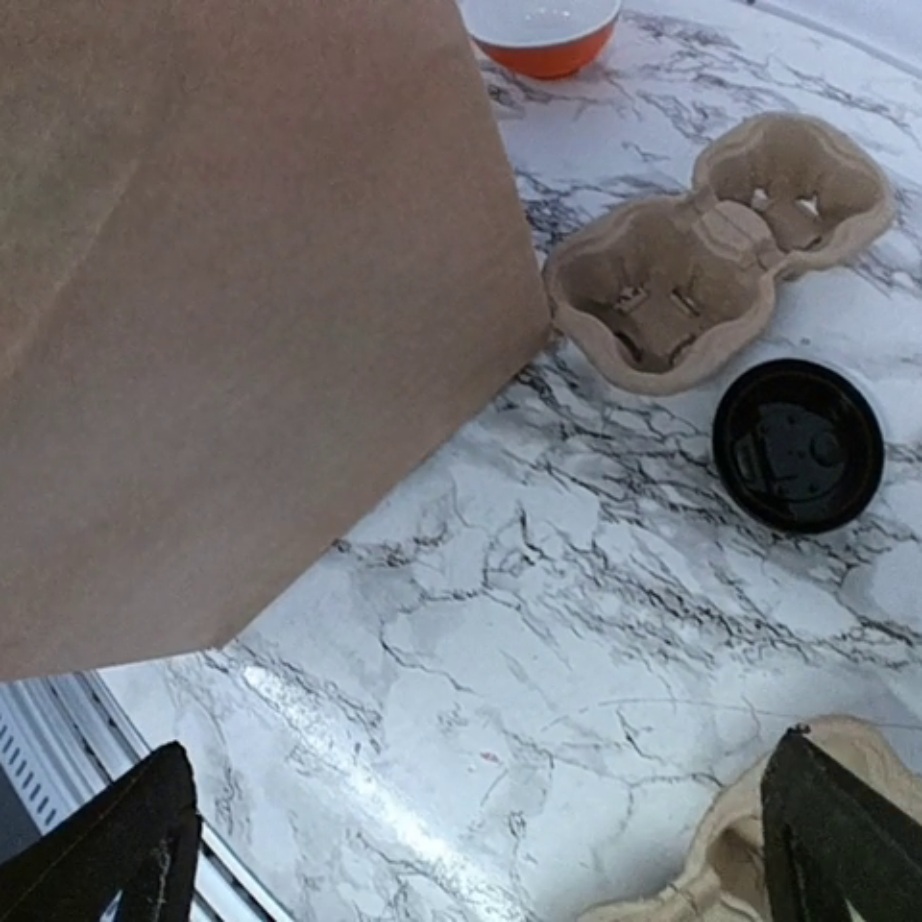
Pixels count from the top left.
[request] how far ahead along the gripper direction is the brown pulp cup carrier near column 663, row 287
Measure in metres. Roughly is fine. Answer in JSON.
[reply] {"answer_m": 0.28}
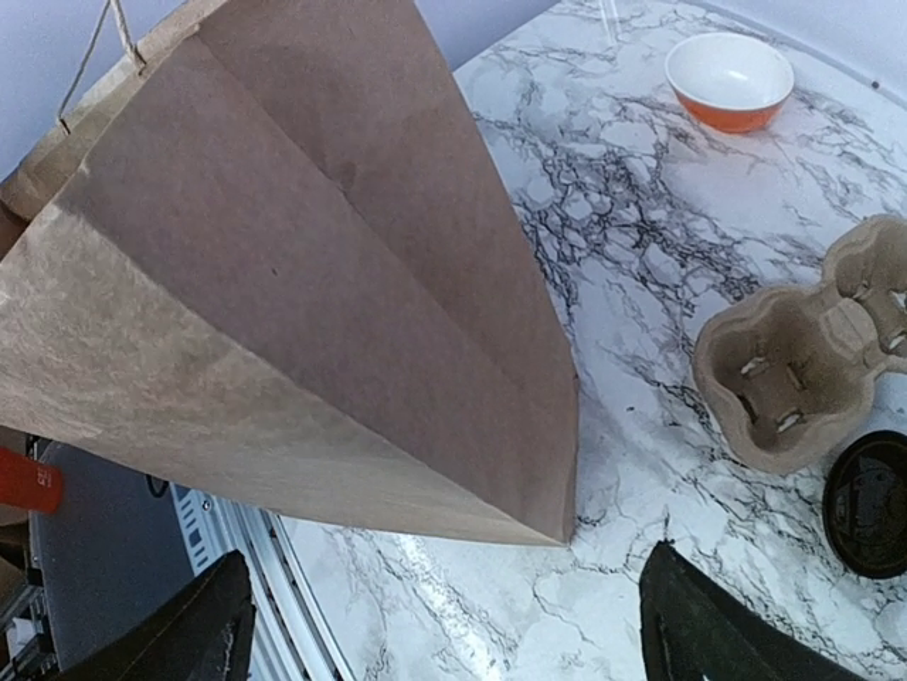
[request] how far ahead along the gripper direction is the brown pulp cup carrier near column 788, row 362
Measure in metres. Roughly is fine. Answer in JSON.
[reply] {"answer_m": 0.17}
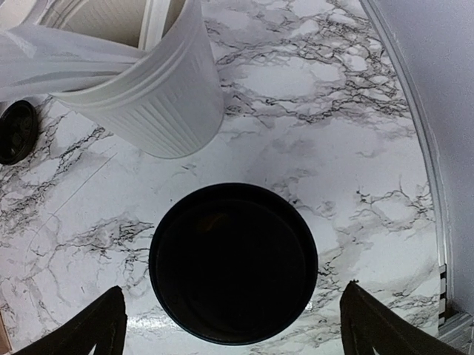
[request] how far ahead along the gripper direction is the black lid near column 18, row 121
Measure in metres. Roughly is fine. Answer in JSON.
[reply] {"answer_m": 0.21}
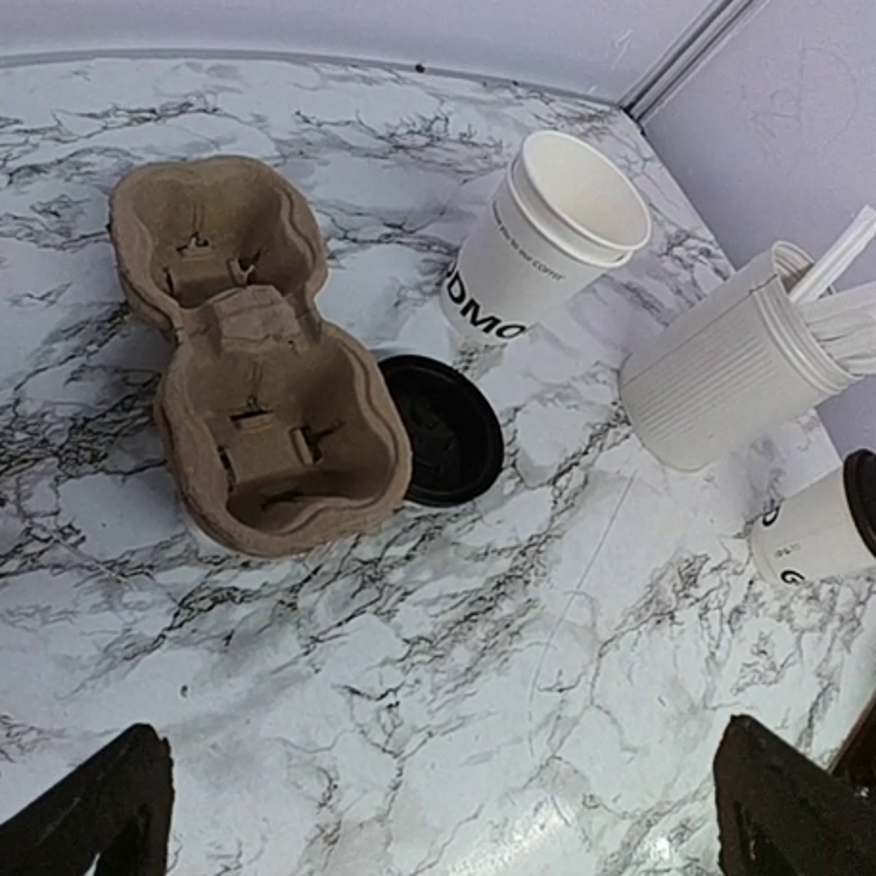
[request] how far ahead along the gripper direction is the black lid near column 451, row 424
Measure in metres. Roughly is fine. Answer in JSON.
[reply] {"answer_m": 0.28}
